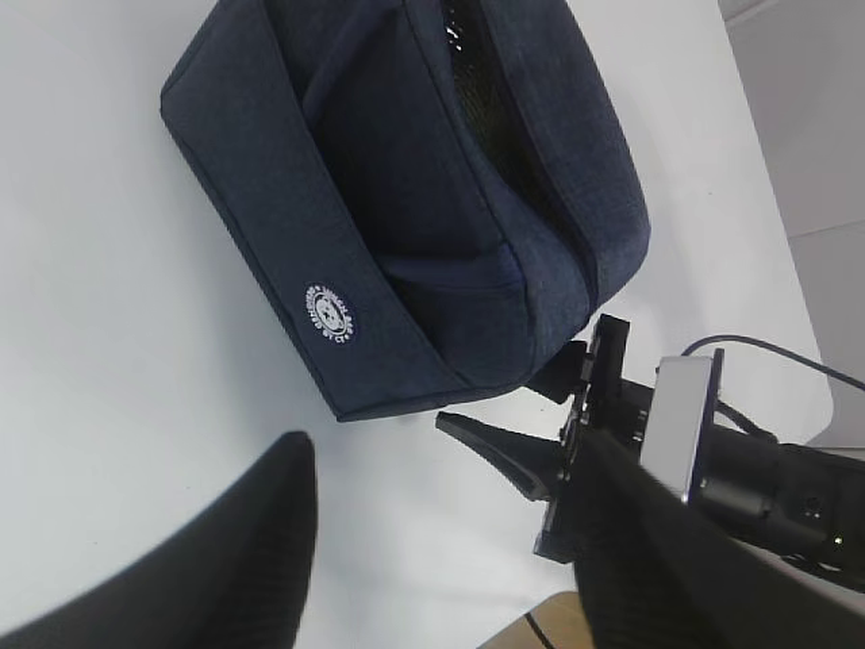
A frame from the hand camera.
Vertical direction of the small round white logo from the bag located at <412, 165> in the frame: down
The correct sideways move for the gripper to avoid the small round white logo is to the right.
